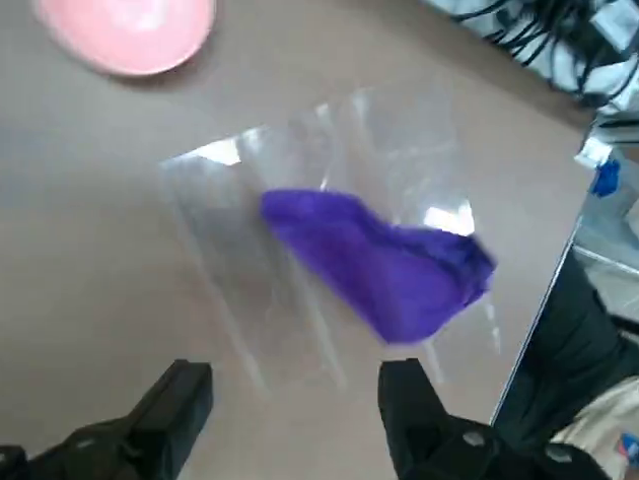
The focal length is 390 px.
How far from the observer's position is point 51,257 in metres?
0.391

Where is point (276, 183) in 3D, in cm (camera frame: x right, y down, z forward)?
(-4.9, -6.4, 44.8)

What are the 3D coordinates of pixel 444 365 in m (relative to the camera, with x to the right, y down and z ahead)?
(0.185, 0.186, 0.573)

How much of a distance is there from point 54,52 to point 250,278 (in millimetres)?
289

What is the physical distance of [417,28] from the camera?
0.467 m

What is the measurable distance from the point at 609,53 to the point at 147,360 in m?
0.690

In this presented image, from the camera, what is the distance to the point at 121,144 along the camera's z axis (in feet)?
1.291

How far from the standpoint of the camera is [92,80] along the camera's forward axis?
1.235 ft

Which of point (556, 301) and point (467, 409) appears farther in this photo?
point (556, 301)

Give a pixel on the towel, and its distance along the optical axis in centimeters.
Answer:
[386,266], 35.6 centimeters

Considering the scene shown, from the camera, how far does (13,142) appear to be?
1.198 ft

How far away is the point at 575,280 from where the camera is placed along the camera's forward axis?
3.024ft

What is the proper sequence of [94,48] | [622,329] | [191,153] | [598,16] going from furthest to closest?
[622,329], [598,16], [191,153], [94,48]

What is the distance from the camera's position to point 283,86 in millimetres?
431

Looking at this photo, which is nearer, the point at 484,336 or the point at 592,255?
the point at 484,336

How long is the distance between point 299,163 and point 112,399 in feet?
1.107

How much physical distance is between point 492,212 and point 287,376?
1.176 ft

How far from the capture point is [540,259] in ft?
1.943
